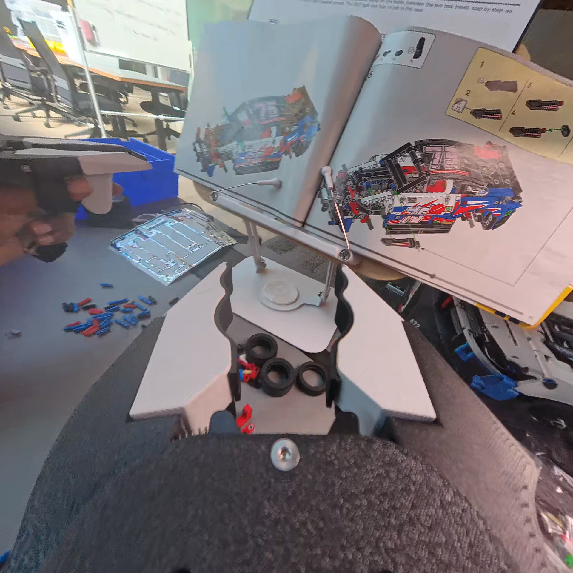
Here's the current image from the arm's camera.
The vector from the spot at (483, 60) to the tabletop @ (46, 356) has a length of 21 inches.
The tabletop @ (46, 356) is at a depth of 11 inches.
Out of the red connector @ (246, 417) and the spot at (51, 5), the one further from the camera is the spot at (51, 5).
The spot at (149, 186) sits 24 inches from the camera.
